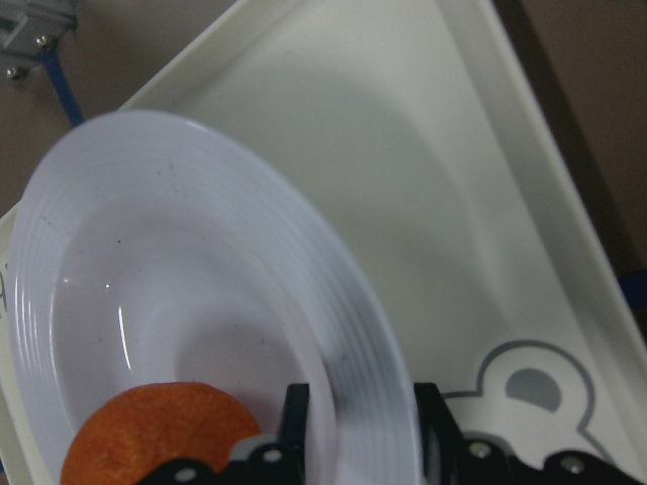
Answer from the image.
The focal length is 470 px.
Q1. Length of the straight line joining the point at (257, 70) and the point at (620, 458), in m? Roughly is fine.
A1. 0.19 m.

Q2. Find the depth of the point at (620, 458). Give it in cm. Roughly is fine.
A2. 14 cm.

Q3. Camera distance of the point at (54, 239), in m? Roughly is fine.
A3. 0.21 m.

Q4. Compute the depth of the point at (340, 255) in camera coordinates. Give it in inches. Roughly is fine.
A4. 5 in.

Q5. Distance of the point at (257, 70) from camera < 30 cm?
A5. Yep.

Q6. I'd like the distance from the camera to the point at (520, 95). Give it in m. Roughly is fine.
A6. 0.14 m.

